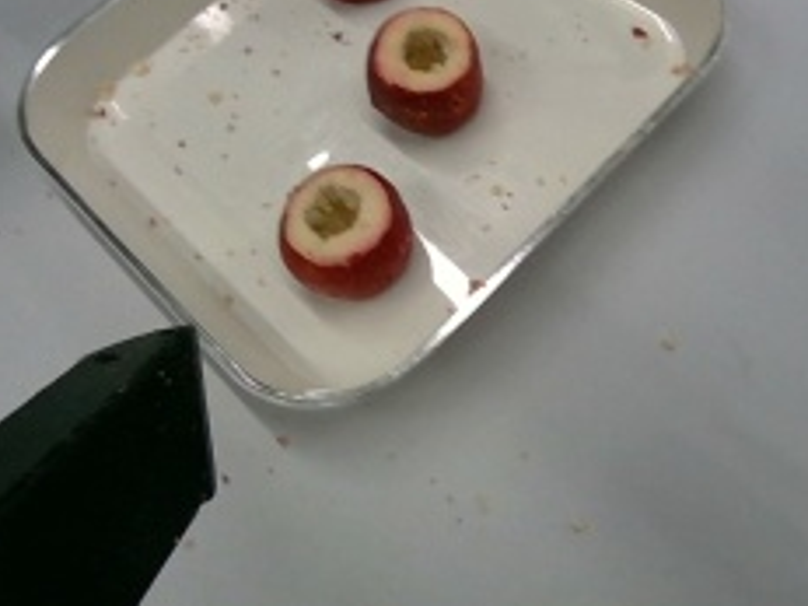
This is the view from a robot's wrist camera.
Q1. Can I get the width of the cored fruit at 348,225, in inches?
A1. I'd say 1.1 inches.

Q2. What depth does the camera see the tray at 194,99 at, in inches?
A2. The tray at 194,99 sits about 8.6 inches away.

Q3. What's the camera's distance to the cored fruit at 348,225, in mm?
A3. 172 millimeters.

